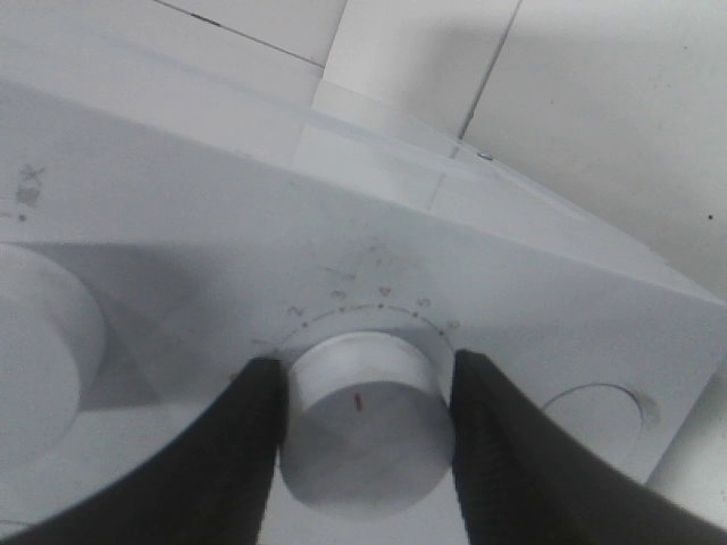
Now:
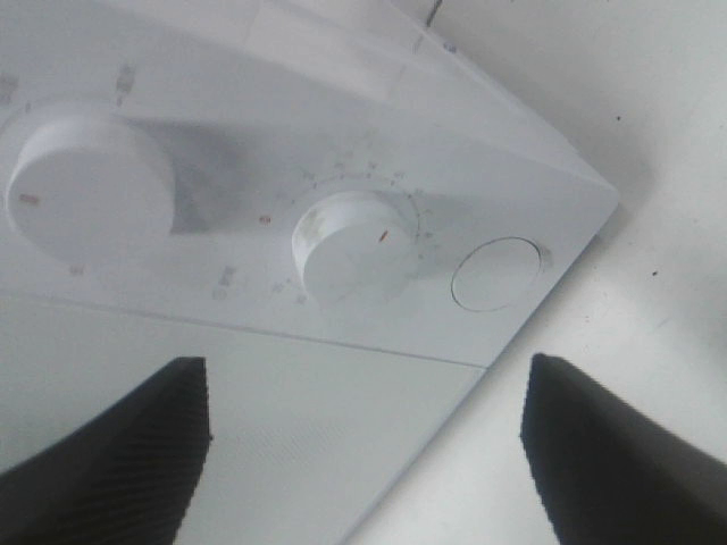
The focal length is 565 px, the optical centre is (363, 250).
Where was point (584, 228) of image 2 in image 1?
[698, 365]
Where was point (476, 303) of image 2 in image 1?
hidden
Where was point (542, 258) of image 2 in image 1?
[643, 411]
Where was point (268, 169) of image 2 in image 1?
[237, 306]
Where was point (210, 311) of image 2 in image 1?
hidden
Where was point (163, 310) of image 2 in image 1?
hidden
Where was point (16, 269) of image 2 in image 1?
out of view
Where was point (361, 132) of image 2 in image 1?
[364, 246]
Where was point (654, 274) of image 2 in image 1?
out of view
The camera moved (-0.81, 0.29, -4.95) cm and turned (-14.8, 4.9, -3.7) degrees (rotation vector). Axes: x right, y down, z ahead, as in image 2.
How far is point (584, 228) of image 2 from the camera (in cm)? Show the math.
Same point in image 1: (698, 365)
Lens distortion: small
With the camera's turn undone = (698, 365) rotated by (14.8, -4.9, 3.7) degrees = (626, 234)
Shift in x = 626 - 584 = 42 px
Pixels from centre = 626 - 363 = 263 px
Depth = (focal length * move right - pixels from centre * move ahead) / shift = (565 * (-0.81) - 263 * (-4.95)) / 42 = (-457.65 - (-1301.85)) / 42 = 844.2 / 42 = 20.1 cm
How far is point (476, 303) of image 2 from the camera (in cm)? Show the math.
Same point in image 1: hidden, so can't triangulate
Depth by eye ≈ 21.6 cm
